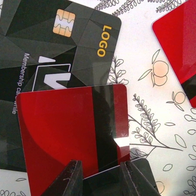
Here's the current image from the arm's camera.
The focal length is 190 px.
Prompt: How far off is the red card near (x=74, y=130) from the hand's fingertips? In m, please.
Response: 0.025 meters.

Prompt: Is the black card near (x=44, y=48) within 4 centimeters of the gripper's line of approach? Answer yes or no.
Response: No.

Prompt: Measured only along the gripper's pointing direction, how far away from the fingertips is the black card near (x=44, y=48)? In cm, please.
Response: 1.7 centimeters.

